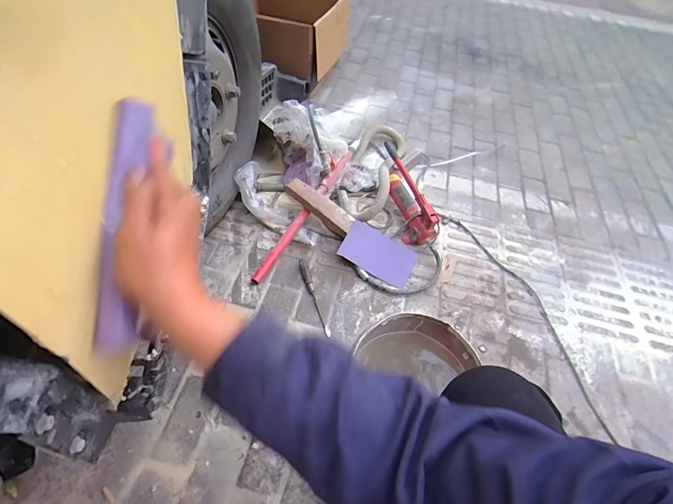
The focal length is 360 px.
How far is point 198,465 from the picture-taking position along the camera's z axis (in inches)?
30.30

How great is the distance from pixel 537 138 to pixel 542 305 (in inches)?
39.05

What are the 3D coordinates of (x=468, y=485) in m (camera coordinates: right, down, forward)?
(0.096, 0.169, 0.261)

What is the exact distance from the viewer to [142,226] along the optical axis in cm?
31.6

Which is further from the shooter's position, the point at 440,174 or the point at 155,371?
the point at 440,174

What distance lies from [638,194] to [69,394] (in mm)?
1828

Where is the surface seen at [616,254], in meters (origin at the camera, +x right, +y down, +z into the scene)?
(0.942, 0.009, 1.215)

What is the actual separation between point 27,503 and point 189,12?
0.95 metres

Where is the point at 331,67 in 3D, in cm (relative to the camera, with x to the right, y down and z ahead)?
(-2.7, -95.6, 186.9)

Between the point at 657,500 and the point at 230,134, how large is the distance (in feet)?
3.41

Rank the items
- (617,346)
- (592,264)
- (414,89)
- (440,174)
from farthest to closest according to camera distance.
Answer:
(414,89)
(440,174)
(592,264)
(617,346)

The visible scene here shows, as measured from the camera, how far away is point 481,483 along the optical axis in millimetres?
255

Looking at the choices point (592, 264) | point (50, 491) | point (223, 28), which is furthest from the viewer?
point (592, 264)

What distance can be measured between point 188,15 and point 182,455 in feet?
2.73

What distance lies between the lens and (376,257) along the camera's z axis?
1.11 meters

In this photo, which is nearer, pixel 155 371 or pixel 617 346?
pixel 155 371

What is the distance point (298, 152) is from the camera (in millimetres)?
1303

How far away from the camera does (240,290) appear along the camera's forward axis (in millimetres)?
1042

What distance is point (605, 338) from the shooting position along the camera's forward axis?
1.03m

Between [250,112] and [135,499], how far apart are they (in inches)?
41.28

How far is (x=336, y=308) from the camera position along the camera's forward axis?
3.376ft

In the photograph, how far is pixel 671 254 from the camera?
1.22 metres

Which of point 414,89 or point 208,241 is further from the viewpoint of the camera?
point 414,89
